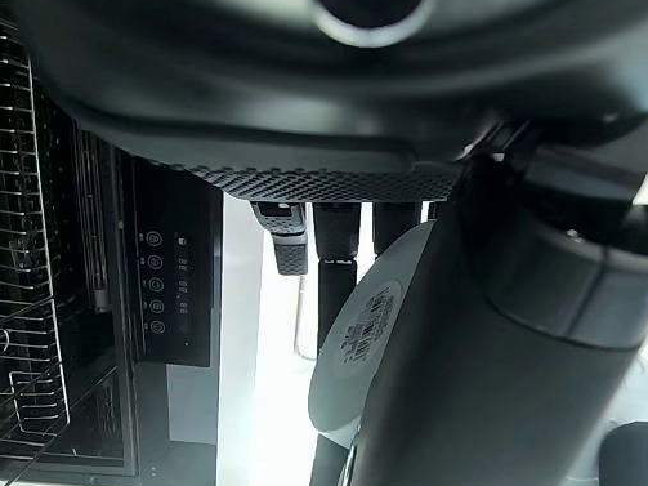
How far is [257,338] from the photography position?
408 millimetres

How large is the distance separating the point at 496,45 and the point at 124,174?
433 mm

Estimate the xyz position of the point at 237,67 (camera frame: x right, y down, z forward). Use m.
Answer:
(-0.010, -0.020, 0.049)

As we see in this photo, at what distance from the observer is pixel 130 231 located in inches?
16.77

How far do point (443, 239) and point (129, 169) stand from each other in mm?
416

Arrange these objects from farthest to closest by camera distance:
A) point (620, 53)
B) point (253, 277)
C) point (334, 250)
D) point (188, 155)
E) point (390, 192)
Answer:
point (253, 277) → point (334, 250) → point (390, 192) → point (188, 155) → point (620, 53)

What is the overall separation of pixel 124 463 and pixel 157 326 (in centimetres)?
18.9

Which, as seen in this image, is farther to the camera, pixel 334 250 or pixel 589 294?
pixel 334 250

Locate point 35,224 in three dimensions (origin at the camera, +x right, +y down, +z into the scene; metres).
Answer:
(-0.299, -0.017, 0.446)

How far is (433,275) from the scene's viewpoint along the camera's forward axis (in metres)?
0.06

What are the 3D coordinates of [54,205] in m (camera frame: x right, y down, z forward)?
(-0.277, -0.037, 0.444)

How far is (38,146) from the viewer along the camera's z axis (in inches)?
16.98

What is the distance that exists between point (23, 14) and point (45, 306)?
49.3 cm

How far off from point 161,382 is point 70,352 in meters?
0.10

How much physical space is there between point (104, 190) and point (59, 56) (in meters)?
0.42

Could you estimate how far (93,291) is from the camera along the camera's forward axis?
0.45m

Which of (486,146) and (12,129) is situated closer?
(486,146)

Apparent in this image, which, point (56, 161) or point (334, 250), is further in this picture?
point (56, 161)

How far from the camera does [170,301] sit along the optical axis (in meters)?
0.43

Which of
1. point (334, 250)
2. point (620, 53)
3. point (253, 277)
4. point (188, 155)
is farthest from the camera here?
point (253, 277)

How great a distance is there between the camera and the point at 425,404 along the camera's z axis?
0.06 meters

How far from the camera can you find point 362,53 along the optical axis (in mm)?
47

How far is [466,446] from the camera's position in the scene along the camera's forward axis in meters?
0.06
